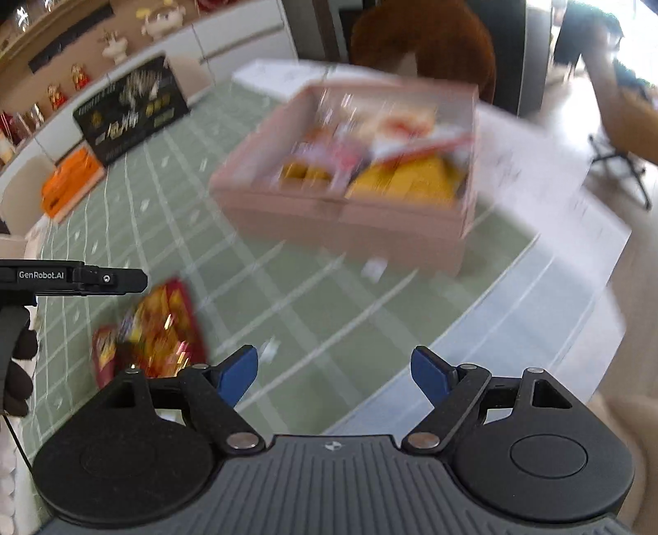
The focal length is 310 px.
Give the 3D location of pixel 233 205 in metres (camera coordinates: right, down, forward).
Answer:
(-0.081, -0.059, 0.236)

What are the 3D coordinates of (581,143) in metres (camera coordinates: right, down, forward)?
(1.651, -0.901, 1.393)

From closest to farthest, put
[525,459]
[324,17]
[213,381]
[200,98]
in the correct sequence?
[525,459]
[213,381]
[200,98]
[324,17]

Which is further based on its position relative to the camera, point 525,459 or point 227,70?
point 227,70

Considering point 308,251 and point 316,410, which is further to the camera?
point 308,251

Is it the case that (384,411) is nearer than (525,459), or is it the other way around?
(525,459)

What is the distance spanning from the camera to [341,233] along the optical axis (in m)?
0.215

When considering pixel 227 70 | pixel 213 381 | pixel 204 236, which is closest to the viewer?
pixel 213 381

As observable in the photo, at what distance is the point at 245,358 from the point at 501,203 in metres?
0.248

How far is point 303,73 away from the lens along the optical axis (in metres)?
0.506

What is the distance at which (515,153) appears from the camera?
0.271 metres

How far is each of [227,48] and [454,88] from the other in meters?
1.301

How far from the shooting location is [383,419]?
0.170 metres

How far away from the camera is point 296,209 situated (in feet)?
0.695

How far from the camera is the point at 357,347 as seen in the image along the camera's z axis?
199 mm

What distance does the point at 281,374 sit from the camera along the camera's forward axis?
19.8 cm

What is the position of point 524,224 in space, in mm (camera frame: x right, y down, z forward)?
(165, -46, 226)

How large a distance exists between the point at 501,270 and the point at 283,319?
168 millimetres

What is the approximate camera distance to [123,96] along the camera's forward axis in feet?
1.418

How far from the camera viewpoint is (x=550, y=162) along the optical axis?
0.250 meters

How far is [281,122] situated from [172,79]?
0.410 meters

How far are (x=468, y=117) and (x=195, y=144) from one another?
0.399m

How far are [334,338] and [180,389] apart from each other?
0.137 meters
